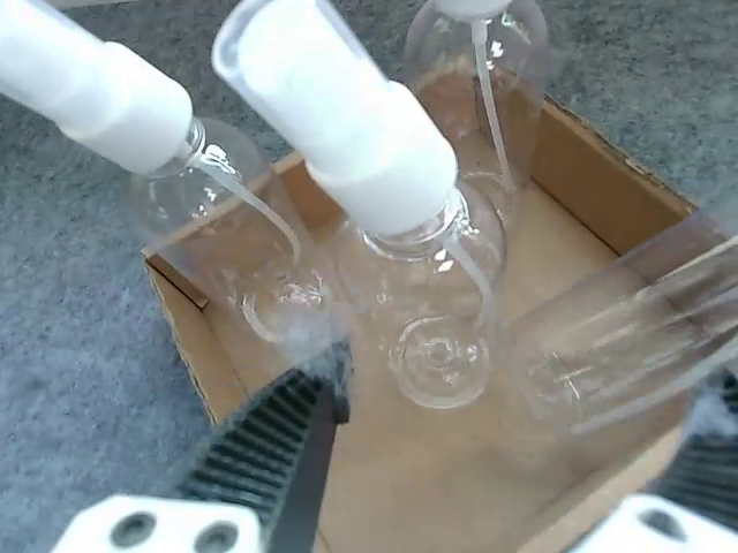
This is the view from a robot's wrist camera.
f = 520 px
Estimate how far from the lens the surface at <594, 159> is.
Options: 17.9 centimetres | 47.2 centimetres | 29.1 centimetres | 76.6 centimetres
17.9 centimetres
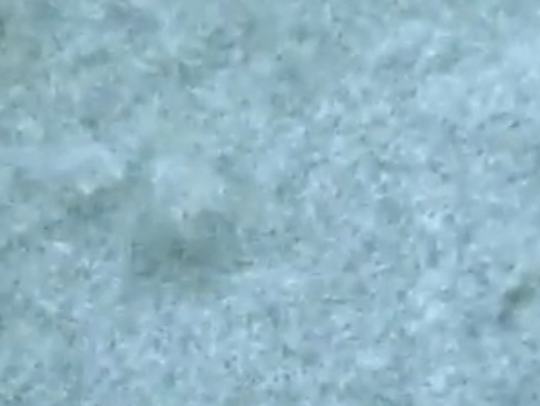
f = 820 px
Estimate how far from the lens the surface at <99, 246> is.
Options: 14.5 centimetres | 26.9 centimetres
14.5 centimetres
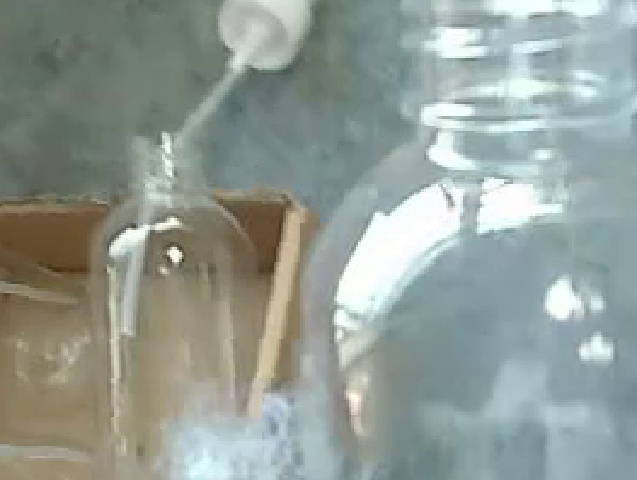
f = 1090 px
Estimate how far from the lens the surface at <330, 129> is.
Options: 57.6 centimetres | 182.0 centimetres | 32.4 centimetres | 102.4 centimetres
32.4 centimetres
